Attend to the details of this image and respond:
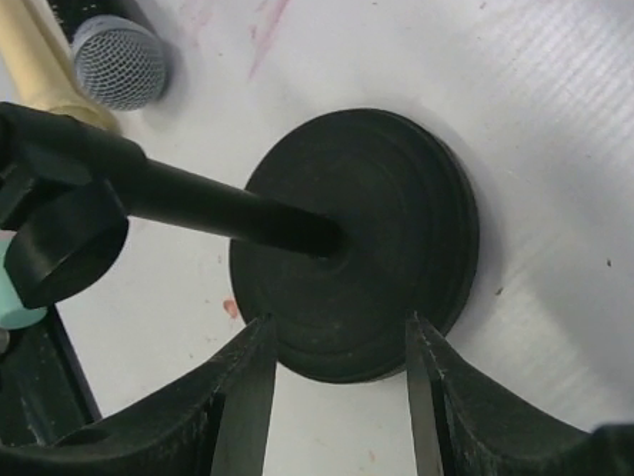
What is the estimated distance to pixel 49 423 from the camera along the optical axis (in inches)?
17.51

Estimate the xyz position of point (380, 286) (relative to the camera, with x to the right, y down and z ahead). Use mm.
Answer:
(25, 19, 222)

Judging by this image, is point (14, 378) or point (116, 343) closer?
point (116, 343)

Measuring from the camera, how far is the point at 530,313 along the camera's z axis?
20.2 cm

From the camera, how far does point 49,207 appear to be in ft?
0.370

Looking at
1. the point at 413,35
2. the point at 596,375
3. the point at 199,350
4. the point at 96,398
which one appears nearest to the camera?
the point at 596,375

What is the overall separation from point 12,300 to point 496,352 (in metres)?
0.368

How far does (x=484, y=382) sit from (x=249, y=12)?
26.2 cm

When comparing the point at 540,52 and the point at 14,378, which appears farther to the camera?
the point at 14,378

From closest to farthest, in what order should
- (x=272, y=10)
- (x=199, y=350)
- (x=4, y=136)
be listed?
(x=4, y=136), (x=272, y=10), (x=199, y=350)

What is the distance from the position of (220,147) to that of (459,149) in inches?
5.77

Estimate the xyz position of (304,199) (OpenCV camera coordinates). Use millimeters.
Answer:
(-5, -17, 247)

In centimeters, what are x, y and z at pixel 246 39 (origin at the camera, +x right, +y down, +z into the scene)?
(-3.7, -10.5, 30.5)

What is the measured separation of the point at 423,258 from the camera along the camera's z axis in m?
0.213

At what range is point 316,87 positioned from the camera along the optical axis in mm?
273

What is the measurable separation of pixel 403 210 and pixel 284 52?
0.118 metres

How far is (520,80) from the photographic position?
20.7 centimetres

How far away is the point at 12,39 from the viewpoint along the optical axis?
41.7 centimetres

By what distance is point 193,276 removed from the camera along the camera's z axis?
1.092 ft

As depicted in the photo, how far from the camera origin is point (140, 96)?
0.335m

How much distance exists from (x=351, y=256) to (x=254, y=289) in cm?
5.6

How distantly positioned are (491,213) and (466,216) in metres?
0.012

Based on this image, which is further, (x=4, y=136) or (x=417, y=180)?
(x=417, y=180)
